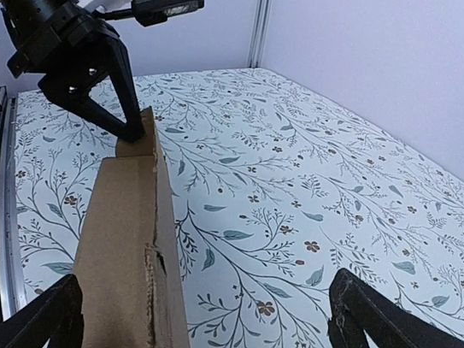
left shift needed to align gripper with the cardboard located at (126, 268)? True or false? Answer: true
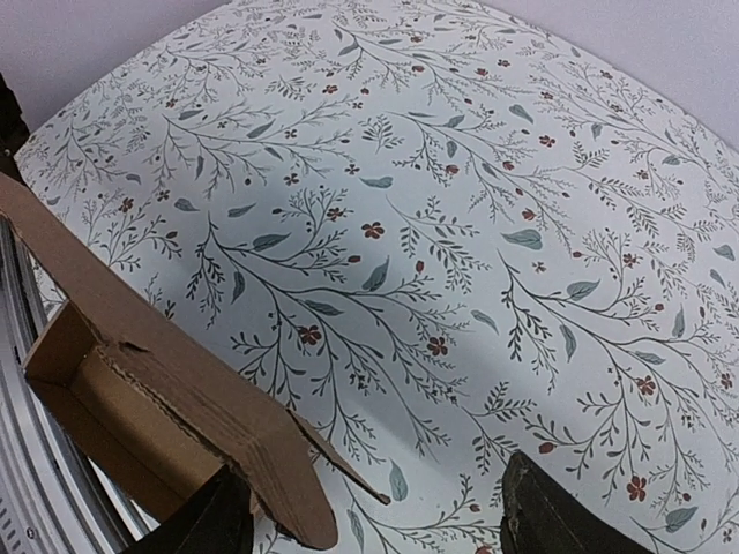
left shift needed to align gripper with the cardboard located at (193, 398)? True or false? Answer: true
